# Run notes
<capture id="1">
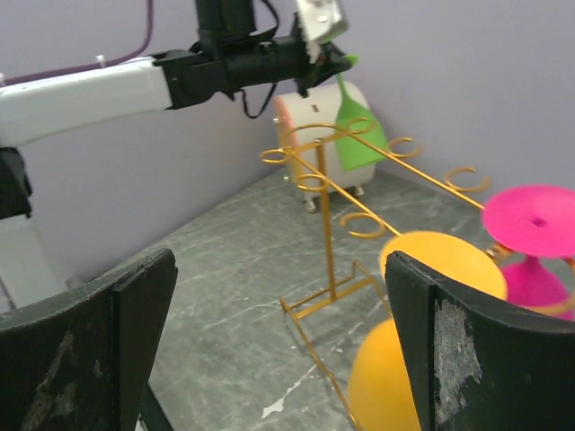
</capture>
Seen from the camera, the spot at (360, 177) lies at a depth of 80 centimetres.
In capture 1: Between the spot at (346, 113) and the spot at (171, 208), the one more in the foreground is the spot at (346, 113).
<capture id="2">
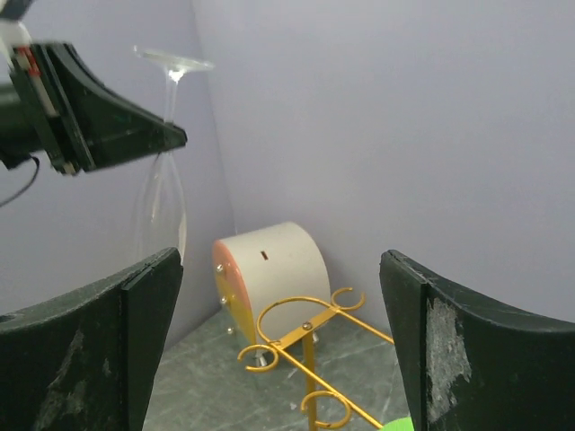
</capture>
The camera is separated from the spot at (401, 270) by 12 centimetres.
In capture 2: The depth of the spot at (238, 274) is 62 centimetres.
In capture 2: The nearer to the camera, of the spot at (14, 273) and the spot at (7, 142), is the spot at (7, 142).
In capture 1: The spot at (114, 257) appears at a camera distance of 84 centimetres.
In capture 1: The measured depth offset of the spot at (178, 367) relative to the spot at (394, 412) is 32 centimetres.
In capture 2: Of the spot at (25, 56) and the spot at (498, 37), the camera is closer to the spot at (25, 56).
